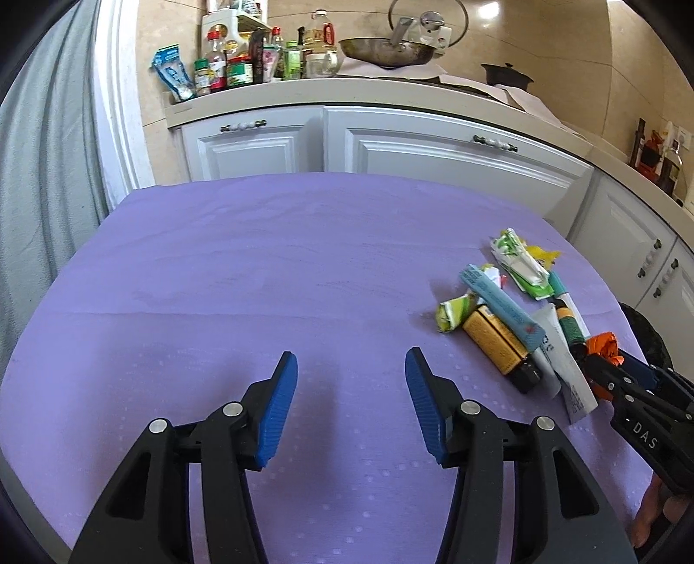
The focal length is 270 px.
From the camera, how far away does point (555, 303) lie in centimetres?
19.3

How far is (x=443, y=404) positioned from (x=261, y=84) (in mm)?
657

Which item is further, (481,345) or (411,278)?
(411,278)

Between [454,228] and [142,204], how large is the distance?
486mm

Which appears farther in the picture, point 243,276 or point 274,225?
point 274,225

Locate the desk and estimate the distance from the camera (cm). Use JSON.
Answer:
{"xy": [260, 269], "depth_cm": 22.7}

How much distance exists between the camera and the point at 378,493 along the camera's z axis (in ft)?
0.350

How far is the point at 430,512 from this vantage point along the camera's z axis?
0.319ft

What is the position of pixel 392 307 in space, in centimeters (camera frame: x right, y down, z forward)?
(3.2, 1.2, 20.1)

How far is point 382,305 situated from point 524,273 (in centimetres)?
14.5

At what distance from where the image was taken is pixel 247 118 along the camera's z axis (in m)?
0.494

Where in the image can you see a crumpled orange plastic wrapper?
[603, 345]

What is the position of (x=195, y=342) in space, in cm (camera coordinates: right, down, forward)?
(-11.3, 3.7, 16.8)

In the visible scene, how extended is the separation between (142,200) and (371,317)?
0.448 metres

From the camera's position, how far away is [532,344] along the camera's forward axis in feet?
0.468

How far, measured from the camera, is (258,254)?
0.242 m

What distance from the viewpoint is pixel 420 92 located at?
445 mm

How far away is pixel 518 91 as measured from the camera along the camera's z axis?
0.544m

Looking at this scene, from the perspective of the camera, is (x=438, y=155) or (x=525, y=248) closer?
(x=525, y=248)
